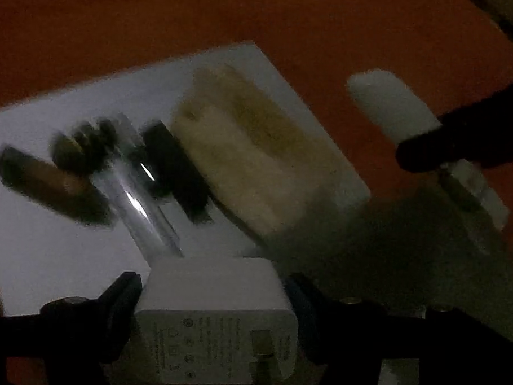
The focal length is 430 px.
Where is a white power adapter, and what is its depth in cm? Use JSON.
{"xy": [216, 322], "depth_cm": 11.1}
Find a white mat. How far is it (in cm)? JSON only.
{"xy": [39, 231], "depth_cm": 34.8}
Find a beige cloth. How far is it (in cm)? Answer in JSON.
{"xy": [252, 152], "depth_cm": 35.4}
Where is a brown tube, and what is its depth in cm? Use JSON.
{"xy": [49, 179], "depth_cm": 34.3}
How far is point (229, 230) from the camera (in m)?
0.368
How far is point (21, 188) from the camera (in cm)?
35.4
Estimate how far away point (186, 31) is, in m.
0.545
